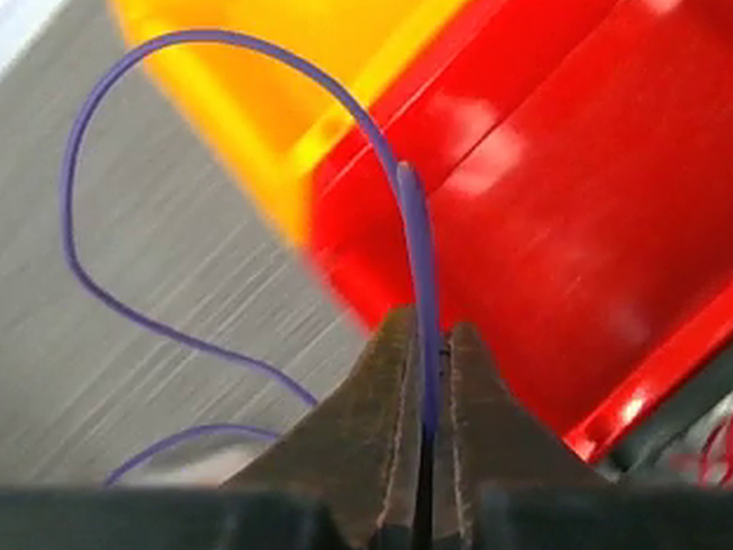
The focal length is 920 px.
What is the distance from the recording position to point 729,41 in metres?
0.299

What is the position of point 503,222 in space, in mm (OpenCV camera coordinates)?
(52, -20, 341)

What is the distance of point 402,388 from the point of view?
11.1 centimetres

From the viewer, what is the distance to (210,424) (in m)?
0.405

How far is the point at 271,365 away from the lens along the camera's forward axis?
0.390 metres

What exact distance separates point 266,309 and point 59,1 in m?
0.181

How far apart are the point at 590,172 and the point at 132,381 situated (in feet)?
0.735

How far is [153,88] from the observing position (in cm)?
41.1

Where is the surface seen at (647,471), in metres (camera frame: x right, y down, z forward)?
(0.077, 0.054, 0.249)

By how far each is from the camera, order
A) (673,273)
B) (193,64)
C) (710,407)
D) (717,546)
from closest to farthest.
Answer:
(717,546) → (710,407) → (673,273) → (193,64)

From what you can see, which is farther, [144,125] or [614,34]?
[144,125]

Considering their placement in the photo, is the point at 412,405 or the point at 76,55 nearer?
the point at 412,405

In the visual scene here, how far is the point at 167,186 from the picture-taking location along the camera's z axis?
409mm

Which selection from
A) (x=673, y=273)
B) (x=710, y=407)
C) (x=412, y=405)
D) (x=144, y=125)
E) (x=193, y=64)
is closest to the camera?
(x=412, y=405)

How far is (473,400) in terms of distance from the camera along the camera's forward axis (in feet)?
0.347

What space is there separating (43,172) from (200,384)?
128 millimetres

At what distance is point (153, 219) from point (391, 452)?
0.338 metres

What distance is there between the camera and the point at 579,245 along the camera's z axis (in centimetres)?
32.9

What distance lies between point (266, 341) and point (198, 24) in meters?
0.132

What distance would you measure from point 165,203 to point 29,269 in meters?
0.084

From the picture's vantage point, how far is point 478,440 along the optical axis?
0.093 metres

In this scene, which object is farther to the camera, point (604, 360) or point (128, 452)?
point (128, 452)

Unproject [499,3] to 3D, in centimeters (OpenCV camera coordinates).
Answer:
(3.9, -7.9, 26.3)
